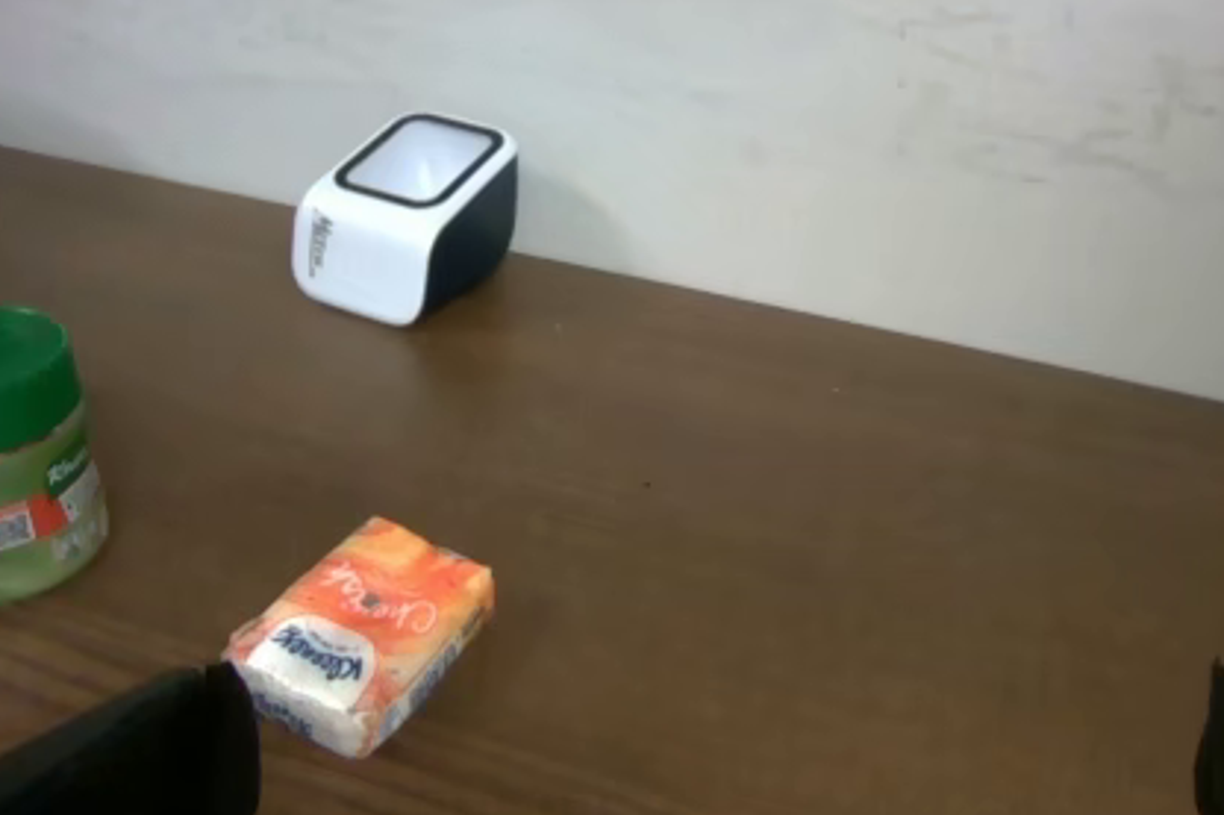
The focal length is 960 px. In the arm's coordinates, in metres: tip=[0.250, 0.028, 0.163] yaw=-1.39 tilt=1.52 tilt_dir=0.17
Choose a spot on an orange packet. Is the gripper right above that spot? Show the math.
Orange packet: at (345, 651)
Spot straight below the gripper: below the image
Offset right in the image ≈ -0.092 m
Offset up in the image ≈ 0.151 m
Image right, in the arm's axes = (cos(yaw), sin(yaw)) = (cos(-1.39), sin(-1.39)) = (0.180, -0.984)
Image up, in the arm's axes = (-sin(yaw), cos(yaw)) = (0.984, 0.180)
Move = offset right * image right + offset up * image up = -0.092 * (0.180, -0.984) + 0.151 * (0.984, 0.180) = (0.132, 0.118) m
New position = tip + move = (0.250, 0.028) + (0.132, 0.118) = (0.382, 0.146) m
Length of the move = sqrt(0.132^2 + 0.118^2) = 0.177 m
Lined up (within 0.02 m)? 0.177 >= 0.02, so no
